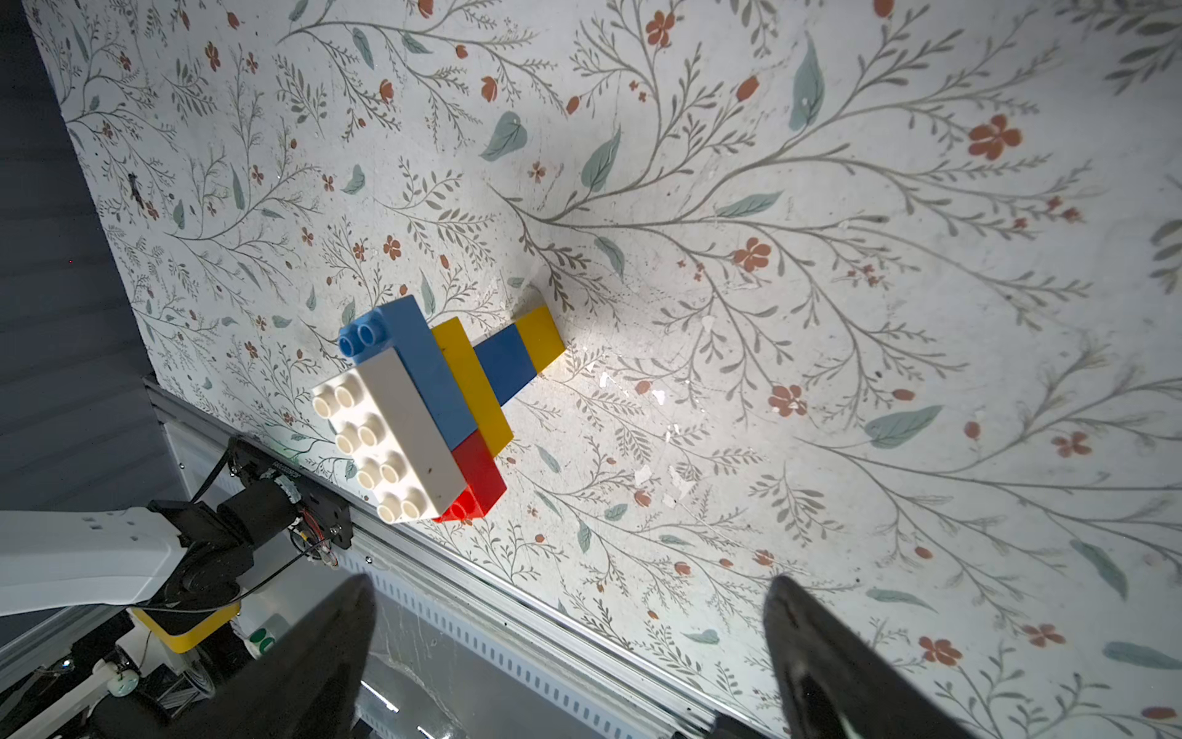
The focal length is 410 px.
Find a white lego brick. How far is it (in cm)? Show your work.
Position in the image: (371, 404)
Opposite edges: (349, 369), (429, 518)
Size in the image = √((429 - 349)² + (518 - 369)²) = 169 px
True size ≈ 6.2 cm
Distance = focal length · true size / size in the image = 410 · 6.2 / 169 = 15.0 cm
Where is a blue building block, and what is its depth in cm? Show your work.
Position in the image: (502, 355)
Opposite edges: (493, 334), (519, 390)
Size in the image = √((519 - 493)² + (390 - 334)²) = 62 px
True size ≈ 3.1 cm
Distance = focal length · true size / size in the image = 410 · 3.1 / 62 = 20.5 cm
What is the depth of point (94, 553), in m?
0.31
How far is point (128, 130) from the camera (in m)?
0.40
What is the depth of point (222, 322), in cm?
44.5
